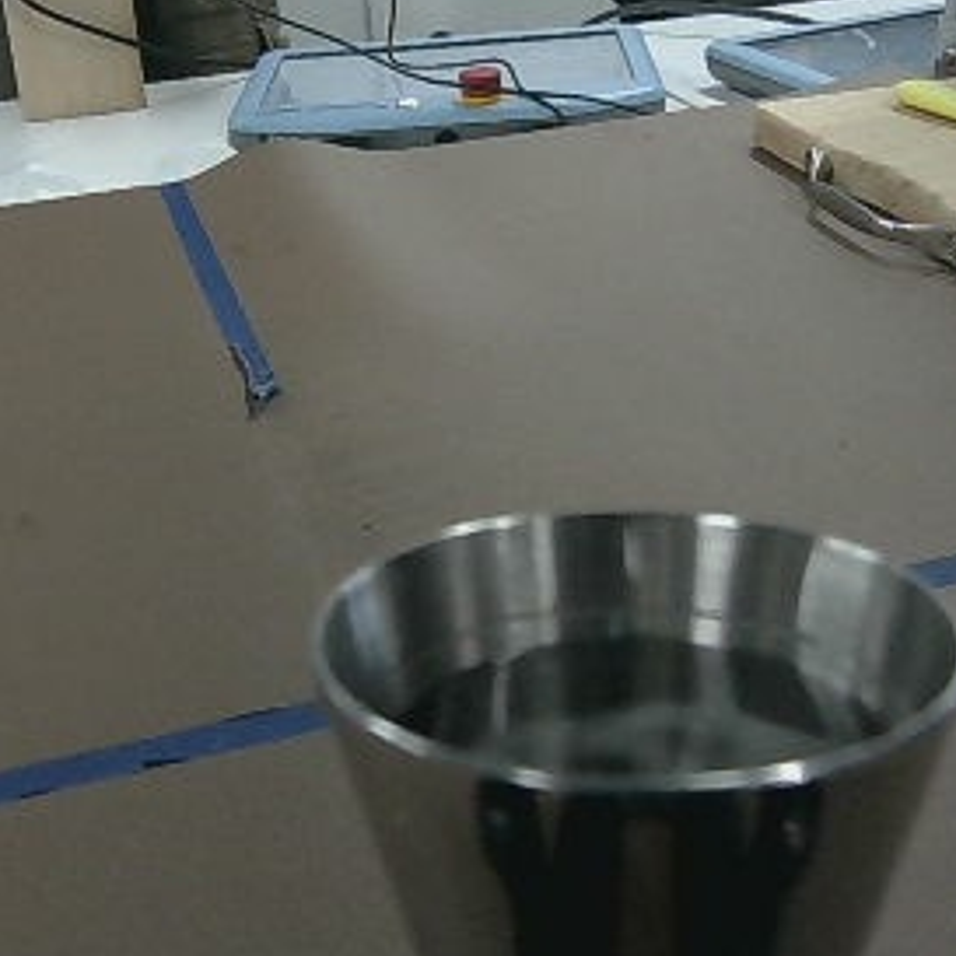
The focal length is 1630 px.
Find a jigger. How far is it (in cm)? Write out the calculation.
Pixel: (586, 821)
Opposite edges: (372, 835), (905, 835)
Size in pixels = 905 - 372 = 533 px
Actual size: about 5.6 cm
Distance = focal length * actual size / size in pixels = 1630 * 5.6 / 533 = 17.1 cm
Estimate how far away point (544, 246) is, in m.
0.58
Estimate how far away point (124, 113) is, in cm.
125.3
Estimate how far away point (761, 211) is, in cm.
60.5
